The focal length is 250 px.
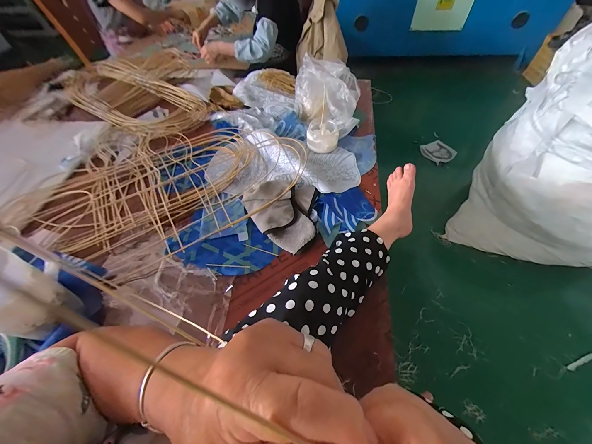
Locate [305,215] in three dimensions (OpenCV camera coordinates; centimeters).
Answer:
(2.8, -1.7, 71.8)

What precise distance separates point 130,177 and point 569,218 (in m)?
1.745

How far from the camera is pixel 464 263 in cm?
156.2

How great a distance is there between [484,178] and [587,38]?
1.994ft

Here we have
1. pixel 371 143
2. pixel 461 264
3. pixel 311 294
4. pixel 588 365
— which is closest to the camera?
pixel 311 294

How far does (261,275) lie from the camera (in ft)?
2.138

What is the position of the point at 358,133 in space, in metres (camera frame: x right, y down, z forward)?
(0.239, -0.335, 0.944)

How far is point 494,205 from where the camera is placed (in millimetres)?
1275

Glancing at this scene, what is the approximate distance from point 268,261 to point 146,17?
1.793 meters

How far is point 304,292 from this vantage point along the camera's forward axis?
1.505ft

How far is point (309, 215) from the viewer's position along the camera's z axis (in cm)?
73.1

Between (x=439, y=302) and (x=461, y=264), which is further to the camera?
(x=461, y=264)

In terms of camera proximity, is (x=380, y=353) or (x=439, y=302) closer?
(x=380, y=353)

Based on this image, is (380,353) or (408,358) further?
(408,358)

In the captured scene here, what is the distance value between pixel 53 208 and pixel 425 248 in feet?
7.019

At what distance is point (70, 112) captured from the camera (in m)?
1.326

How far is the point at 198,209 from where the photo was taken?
2.583ft

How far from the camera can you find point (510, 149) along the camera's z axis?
1097mm

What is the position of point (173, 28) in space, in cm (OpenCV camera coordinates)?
(-80.1, -126.9, 162.9)

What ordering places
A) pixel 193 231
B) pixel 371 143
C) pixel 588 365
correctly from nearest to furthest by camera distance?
1. pixel 193 231
2. pixel 371 143
3. pixel 588 365

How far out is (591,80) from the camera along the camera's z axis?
808mm

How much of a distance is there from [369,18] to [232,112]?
1.916 m

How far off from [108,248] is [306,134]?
0.717 metres
